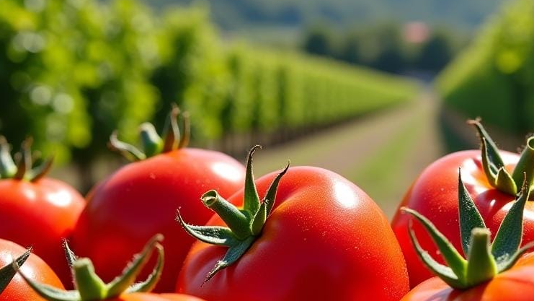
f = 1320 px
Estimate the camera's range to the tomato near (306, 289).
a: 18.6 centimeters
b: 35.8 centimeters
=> b: 35.8 centimeters
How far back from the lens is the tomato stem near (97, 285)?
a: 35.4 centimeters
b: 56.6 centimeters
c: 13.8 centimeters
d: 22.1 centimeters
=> a: 35.4 centimeters
